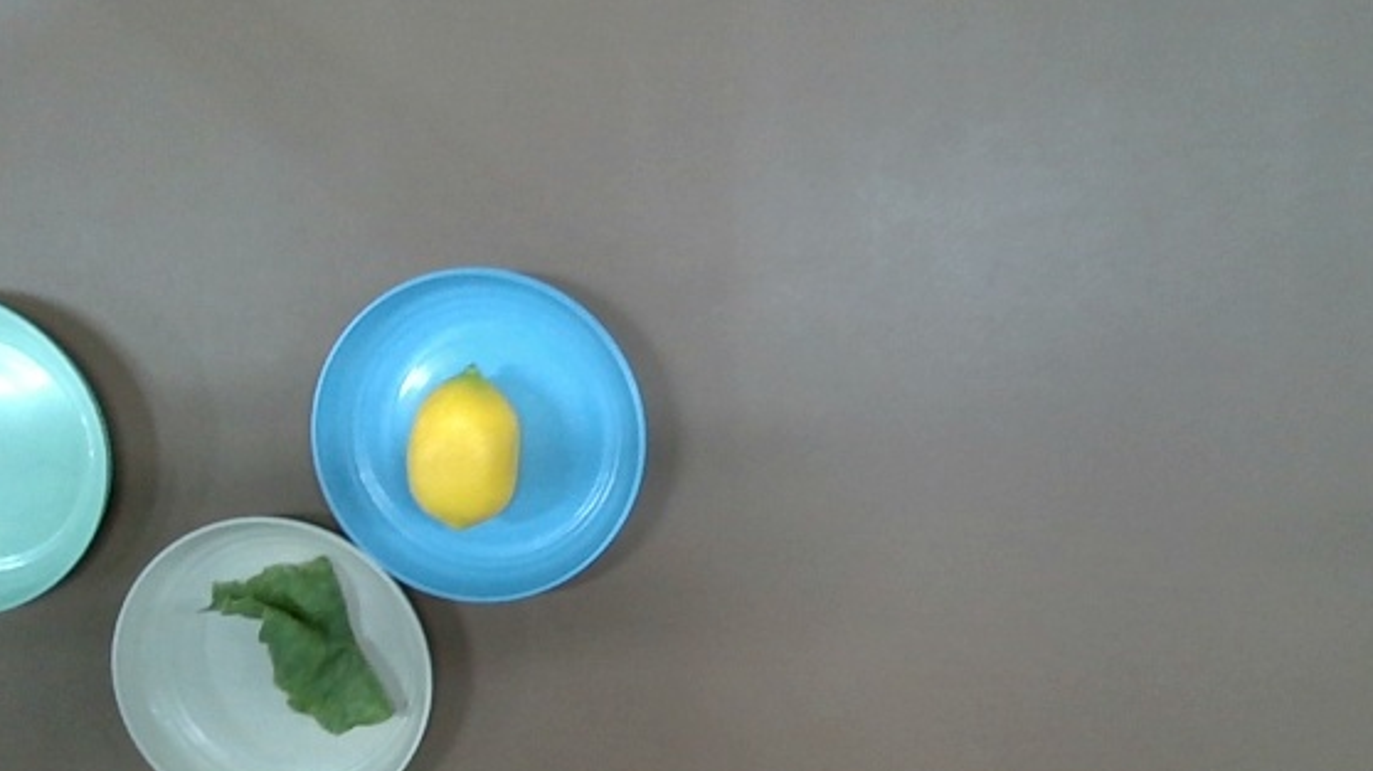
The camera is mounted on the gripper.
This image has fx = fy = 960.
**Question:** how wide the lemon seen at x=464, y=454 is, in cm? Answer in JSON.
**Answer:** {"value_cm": 6.0}

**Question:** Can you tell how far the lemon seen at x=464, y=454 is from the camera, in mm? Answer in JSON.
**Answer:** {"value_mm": 521}

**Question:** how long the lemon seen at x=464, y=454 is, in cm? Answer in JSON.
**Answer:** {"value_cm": 8.8}

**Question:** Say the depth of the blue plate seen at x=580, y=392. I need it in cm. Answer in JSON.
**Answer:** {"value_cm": 57.2}

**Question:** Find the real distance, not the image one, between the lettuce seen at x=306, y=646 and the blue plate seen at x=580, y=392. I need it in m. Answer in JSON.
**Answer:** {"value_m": 0.227}

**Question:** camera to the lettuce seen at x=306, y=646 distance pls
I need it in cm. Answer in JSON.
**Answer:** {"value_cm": 57.5}

